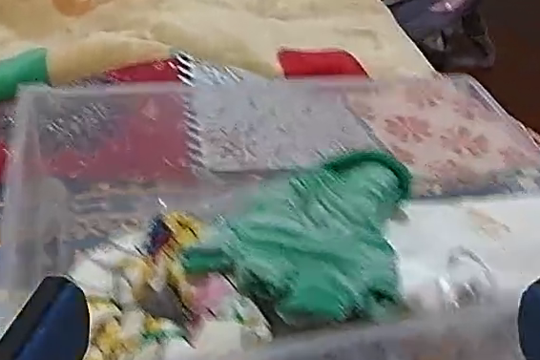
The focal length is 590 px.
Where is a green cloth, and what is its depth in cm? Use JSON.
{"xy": [306, 250], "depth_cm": 21.0}
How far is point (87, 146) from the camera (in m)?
0.293
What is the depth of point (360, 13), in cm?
70.9
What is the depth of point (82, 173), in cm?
30.4
